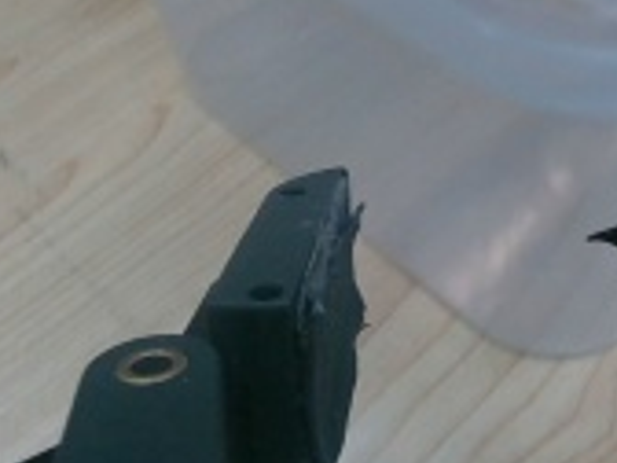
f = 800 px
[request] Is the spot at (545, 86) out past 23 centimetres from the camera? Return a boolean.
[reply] False
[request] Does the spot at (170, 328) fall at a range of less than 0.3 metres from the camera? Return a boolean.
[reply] True
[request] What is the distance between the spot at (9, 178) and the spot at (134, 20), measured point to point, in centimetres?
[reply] 7.7 centimetres.
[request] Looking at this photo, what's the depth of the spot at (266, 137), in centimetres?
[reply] 23.5 centimetres.
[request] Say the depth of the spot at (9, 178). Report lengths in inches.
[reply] 10.1 inches.
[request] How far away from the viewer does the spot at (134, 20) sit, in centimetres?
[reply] 29.7 centimetres.
